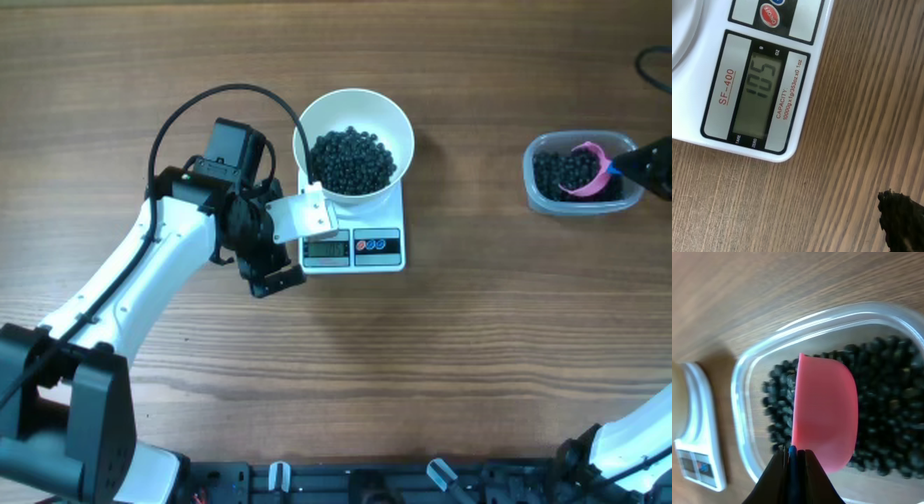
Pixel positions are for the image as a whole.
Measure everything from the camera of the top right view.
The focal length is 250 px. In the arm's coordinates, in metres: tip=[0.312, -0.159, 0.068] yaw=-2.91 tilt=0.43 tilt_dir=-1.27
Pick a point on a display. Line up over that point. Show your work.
Display: pixel (761, 82)
Where the gripper would land: (775, 161)
Gap right in the image ≈ -0.009 m
Gap up in the image ≈ 0.053 m
Image right, in the arm's axes = (cos(yaw), sin(yaw)) = (cos(-2.91), sin(-2.91)) = (-0.973, -0.230)
Image up, in the arm's axes = (-sin(yaw), cos(yaw)) = (0.230, -0.973)
Move = gap right × image right + gap up × image up = -0.009 × (-0.973, -0.230) + 0.053 × (0.230, -0.973) = (0.021, -0.049) m
Goal = tip + move = (0.312, -0.159) + (0.021, -0.049) = (0.333, -0.208) m
Distance to move = √(0.021² + (-0.049)²) = 0.053 m
Lined up before moving (within 0.02 m)? 0.053 ≥ 0.02, so no
